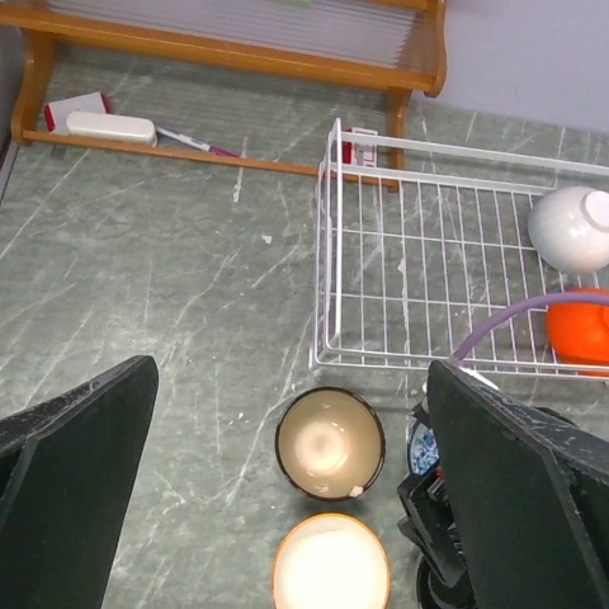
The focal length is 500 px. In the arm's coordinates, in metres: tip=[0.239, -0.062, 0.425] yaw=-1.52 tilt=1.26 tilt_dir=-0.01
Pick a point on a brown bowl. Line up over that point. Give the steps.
Brown bowl: pixel (330, 438)
Going straight down, the gripper lands at: (225, 470)
Gap right in the image: about 0.112 m
Gap up in the image: about 0.035 m
Image right, in the arm's axes = (cos(yaw), sin(yaw)) = (cos(-1.52), sin(-1.52)) = (0.051, -0.999)
Image up, in the arm's axes = (-sin(yaw), cos(yaw)) = (0.999, 0.051)
Move = gap right * image right + gap up * image up = 0.112 * (0.051, -0.999) + 0.035 * (0.999, 0.051) = (0.041, -0.110) m
Target = tip + move = (0.239, -0.062) + (0.041, -0.110) = (0.280, -0.172) m
Length of the move = sqrt(0.041^2 + (-0.110)^2) = 0.117 m
Lined up to begin with (within 0.02 m)? 0.117 >= 0.02, so no
